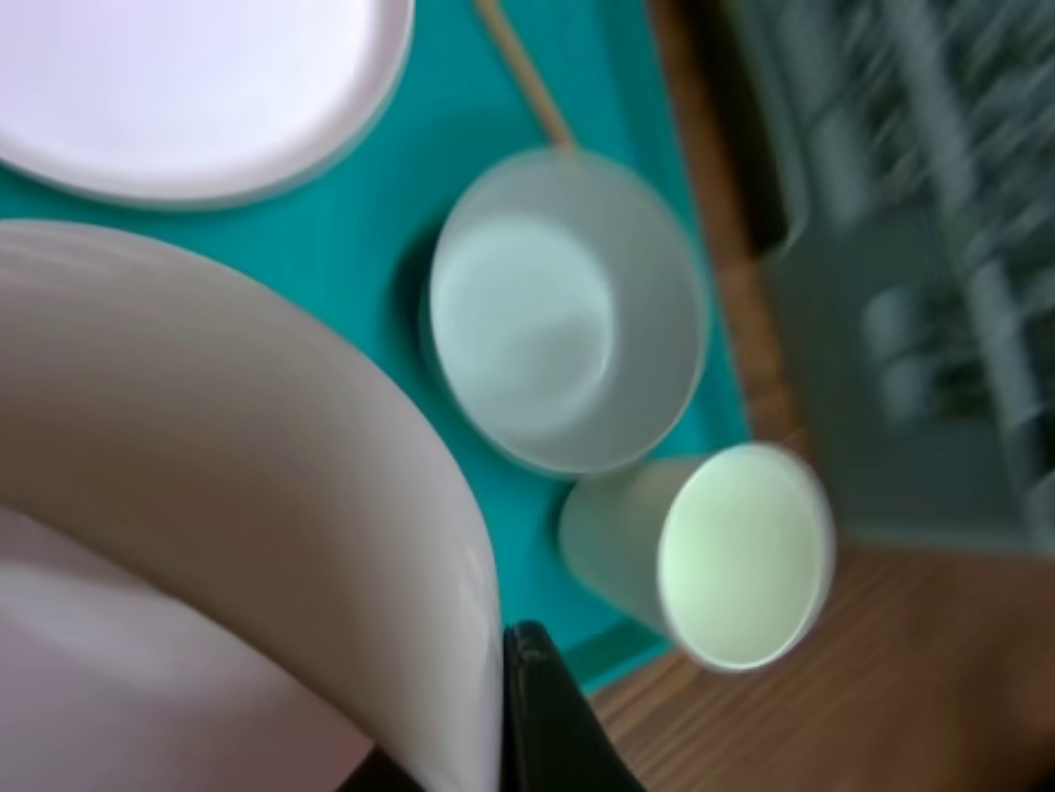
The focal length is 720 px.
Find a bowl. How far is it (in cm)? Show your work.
Position in the image: (565, 289)
Endpoints: (466, 412), (668, 210)
Span in the image = sqrt((668 - 466)^2 + (412 - 210)^2) = 286 px
True span: about 11.7 cm
Depth = focal length * true span / span in the image = 720 * 11.7 / 286 = 29.5 cm
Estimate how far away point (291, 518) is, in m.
0.063
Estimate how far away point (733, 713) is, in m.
0.353
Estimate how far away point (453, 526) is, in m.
0.081
